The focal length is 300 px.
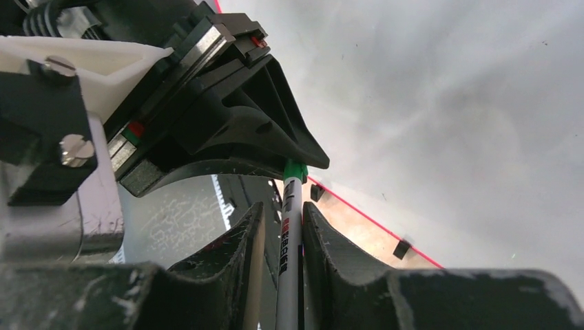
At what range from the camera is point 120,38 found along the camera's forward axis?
0.11m

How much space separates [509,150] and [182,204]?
601 millimetres

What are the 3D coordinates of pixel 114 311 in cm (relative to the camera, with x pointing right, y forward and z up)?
(-1.8, 3.0, -1.5)

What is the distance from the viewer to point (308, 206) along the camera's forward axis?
5.01 inches

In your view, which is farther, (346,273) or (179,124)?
(179,124)

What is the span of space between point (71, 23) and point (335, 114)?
0.775ft

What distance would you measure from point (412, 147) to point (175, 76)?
20.9cm

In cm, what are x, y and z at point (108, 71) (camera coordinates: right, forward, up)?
(-5.1, 8.2, 2.7)

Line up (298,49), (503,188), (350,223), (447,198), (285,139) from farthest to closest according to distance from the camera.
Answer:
(350,223)
(298,49)
(447,198)
(503,188)
(285,139)

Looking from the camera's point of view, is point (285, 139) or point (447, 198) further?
point (447, 198)

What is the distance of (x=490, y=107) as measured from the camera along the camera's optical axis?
0.18 m

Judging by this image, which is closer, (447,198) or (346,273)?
(346,273)

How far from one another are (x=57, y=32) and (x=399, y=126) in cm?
22.4

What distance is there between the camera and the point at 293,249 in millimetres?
129

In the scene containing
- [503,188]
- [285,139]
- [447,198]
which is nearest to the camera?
[285,139]

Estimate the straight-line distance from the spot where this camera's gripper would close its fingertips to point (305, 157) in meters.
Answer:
0.04

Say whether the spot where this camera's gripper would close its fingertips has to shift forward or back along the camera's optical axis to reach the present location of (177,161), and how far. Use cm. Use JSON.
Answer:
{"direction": "back", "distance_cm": 3.0}

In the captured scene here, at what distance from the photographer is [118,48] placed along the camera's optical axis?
0.08 meters

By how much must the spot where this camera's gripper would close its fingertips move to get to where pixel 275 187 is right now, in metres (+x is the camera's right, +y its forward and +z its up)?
(-0.025, 0.373, -0.015)

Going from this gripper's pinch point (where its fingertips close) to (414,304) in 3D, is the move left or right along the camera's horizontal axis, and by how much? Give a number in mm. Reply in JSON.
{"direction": "right", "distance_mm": 17}

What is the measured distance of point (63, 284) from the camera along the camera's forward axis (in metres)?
0.03

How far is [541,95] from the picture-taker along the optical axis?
6.05 inches

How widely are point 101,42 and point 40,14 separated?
2.17 inches

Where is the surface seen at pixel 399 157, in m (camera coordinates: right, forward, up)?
(0.098, 0.272, 0.009)

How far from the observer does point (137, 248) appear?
70.5 cm

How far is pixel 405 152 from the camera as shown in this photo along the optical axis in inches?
10.28

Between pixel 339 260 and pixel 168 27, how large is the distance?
10.5cm
